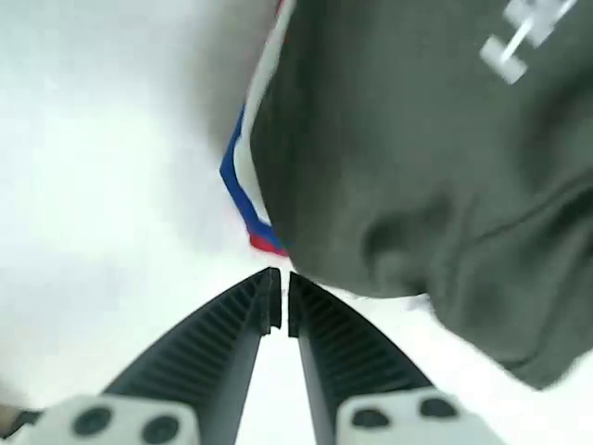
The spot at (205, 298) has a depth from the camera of 22 centimeters.
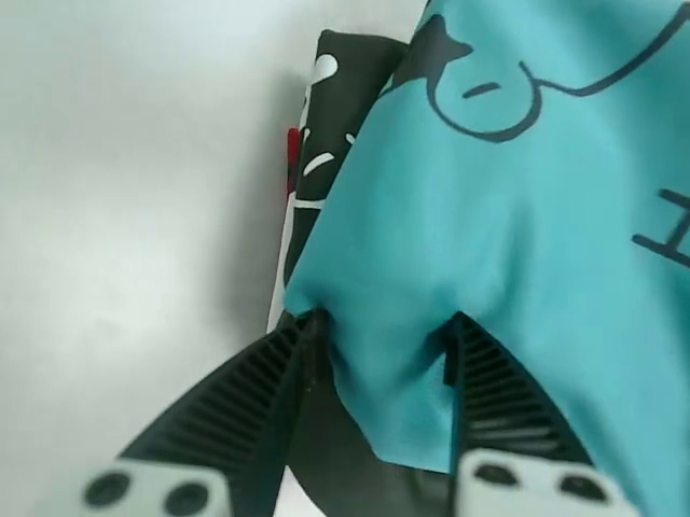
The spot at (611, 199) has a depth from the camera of 14 centimeters.
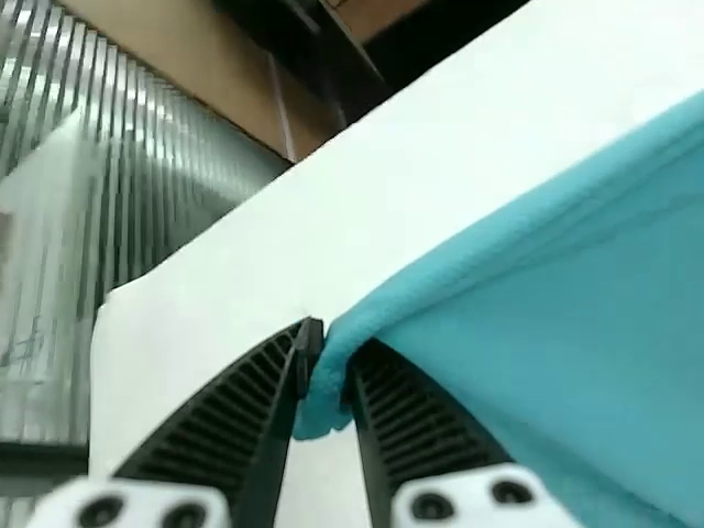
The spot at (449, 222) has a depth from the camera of 41 centimeters.
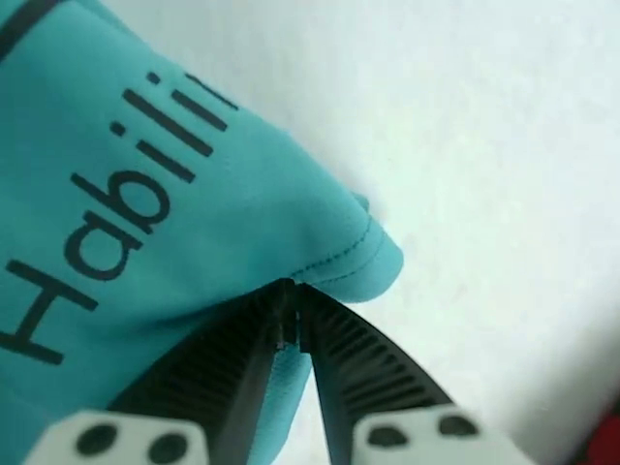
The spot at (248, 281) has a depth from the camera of 12 centimeters.
